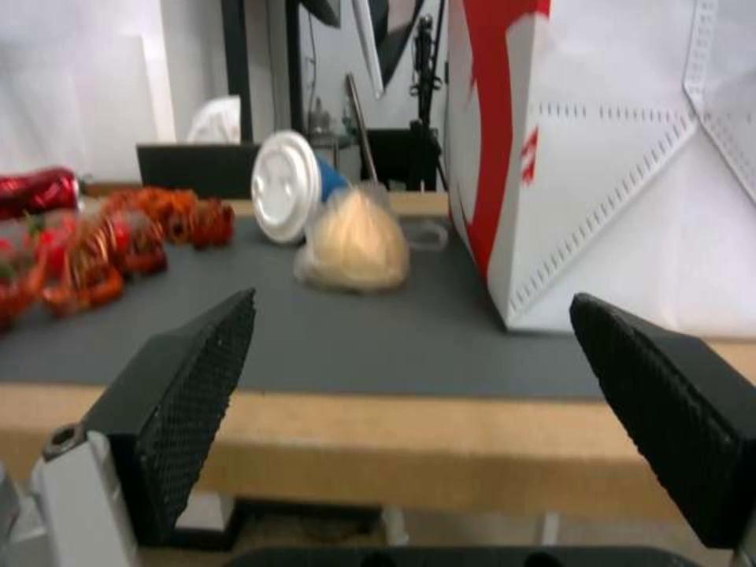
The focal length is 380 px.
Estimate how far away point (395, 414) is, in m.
0.161
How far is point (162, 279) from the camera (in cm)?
32.0
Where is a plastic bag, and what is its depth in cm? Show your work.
Pixel: (355, 250)
Edge pixels: (306, 237), (404, 237)
Span in pixels = 404 − 306 = 98 px
True span ≈ 7.8 cm
Distance = focal length × true span / span in pixels = 380 × 7.8 / 98 = 30.2 cm
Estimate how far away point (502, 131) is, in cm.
22.1
